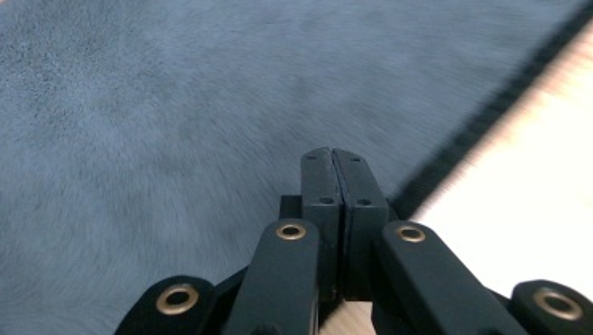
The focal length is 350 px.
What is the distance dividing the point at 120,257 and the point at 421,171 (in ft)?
0.363

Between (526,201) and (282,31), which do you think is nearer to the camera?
(526,201)

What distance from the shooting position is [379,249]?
69mm

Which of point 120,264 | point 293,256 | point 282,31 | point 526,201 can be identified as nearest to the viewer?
point 293,256

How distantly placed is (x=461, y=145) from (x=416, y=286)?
0.102 m

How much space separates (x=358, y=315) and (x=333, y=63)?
106 millimetres

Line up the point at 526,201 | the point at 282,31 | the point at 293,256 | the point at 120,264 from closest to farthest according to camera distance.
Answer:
1. the point at 293,256
2. the point at 120,264
3. the point at 526,201
4. the point at 282,31

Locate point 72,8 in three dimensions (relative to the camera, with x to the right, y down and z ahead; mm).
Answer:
(-122, -87, 189)

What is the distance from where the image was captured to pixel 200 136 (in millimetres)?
136

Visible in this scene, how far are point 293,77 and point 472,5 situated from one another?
103 millimetres

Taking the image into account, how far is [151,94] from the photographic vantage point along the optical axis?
149mm

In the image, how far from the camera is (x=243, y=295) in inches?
2.15

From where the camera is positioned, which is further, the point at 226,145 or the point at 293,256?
the point at 226,145

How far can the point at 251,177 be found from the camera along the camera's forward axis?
0.413ft

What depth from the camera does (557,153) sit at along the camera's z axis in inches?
5.39

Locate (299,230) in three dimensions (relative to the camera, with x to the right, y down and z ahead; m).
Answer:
(0.001, 0.013, 0.071)

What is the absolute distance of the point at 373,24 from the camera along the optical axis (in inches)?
6.70

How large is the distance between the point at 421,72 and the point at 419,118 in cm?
2.5

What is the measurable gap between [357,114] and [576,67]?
0.346ft

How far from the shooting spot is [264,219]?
11.3 centimetres

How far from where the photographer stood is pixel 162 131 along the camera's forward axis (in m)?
0.137

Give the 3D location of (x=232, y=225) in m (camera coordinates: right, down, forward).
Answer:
(-0.020, 0.019, 0.112)
